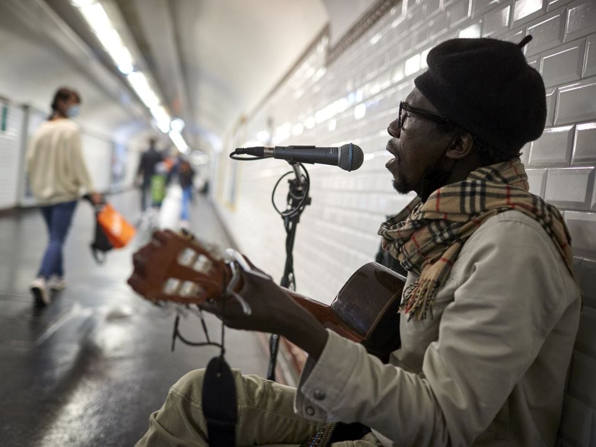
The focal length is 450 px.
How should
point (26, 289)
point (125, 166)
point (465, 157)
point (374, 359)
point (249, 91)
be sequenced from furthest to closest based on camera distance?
1. point (125, 166)
2. point (249, 91)
3. point (26, 289)
4. point (465, 157)
5. point (374, 359)

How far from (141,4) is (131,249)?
3.69 metres

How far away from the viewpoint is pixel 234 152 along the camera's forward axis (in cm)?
168

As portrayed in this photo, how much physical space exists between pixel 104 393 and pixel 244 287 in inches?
87.0

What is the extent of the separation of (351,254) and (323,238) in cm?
65

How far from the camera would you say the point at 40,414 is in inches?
92.8

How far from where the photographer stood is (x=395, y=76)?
2584mm

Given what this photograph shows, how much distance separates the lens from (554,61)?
1452 millimetres

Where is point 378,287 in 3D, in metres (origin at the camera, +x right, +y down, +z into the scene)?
(0.25, 0.20, 1.40)

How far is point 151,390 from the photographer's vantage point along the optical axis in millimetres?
2750

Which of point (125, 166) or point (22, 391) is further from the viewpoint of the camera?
point (125, 166)

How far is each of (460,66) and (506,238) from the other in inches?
18.5

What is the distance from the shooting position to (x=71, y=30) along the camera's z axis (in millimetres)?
7711

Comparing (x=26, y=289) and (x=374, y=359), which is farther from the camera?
(x=26, y=289)

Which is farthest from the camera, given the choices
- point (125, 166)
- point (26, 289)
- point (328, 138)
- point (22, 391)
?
point (125, 166)

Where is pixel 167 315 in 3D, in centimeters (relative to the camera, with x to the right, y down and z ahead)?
(-27, 19, 94)

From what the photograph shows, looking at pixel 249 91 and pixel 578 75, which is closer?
pixel 578 75

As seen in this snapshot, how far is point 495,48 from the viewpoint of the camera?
1140 mm

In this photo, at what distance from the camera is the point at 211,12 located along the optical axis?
6347 millimetres

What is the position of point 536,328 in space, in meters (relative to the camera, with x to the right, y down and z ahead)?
(0.51, 0.22, 0.96)

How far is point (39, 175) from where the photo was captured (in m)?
4.25

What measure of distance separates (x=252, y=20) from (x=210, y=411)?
218 inches

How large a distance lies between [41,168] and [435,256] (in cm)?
420
